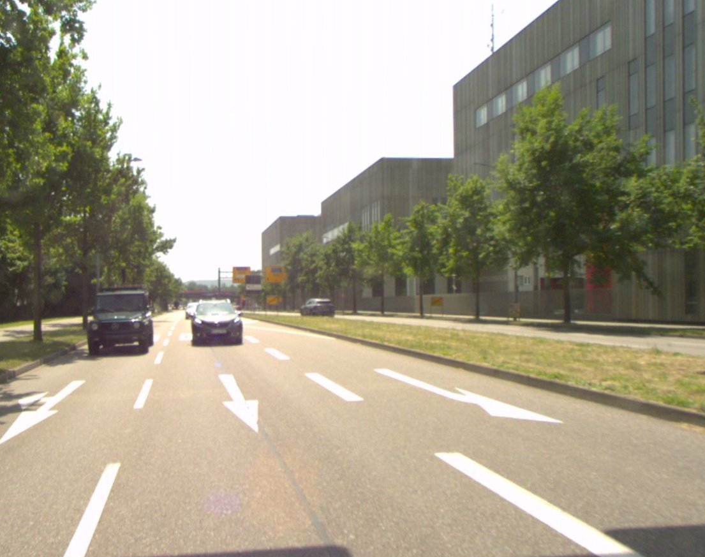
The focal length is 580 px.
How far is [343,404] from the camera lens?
8892 millimetres

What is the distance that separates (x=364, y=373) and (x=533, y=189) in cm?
2283

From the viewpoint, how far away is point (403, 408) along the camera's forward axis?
8587 millimetres

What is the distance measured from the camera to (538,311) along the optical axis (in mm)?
50129

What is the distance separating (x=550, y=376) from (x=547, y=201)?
22.8m

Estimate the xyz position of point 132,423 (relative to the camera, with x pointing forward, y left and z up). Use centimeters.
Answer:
(734, 302, -198)

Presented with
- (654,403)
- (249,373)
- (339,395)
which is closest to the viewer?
(654,403)

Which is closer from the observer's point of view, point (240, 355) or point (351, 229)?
point (240, 355)

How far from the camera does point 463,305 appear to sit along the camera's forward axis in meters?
62.0

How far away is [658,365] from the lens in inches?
485

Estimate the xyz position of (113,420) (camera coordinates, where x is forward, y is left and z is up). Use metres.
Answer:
(7.60, 3.42, -2.01)

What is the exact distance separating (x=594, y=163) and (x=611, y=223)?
3.45 metres

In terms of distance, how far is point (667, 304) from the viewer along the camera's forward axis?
38.6m

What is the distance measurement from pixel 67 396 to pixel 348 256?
65948mm

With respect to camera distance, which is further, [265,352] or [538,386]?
[265,352]

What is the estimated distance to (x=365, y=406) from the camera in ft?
28.7

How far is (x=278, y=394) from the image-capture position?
31.9ft

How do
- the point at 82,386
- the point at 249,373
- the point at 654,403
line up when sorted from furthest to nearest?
the point at 249,373
the point at 82,386
the point at 654,403

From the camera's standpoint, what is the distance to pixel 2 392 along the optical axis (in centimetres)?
966

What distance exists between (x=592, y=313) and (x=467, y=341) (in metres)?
29.5

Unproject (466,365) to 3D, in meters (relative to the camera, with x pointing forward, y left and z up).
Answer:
(12.22, -2.03, -1.73)

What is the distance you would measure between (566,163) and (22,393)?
2939 centimetres

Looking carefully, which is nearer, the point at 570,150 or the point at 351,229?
the point at 570,150
